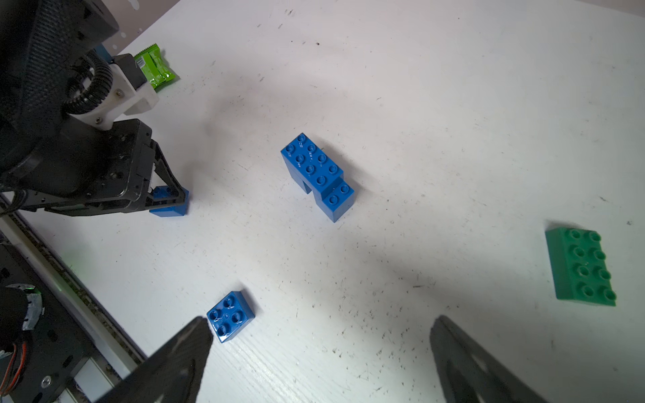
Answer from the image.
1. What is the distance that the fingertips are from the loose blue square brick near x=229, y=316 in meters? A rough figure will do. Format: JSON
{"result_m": 0.16}
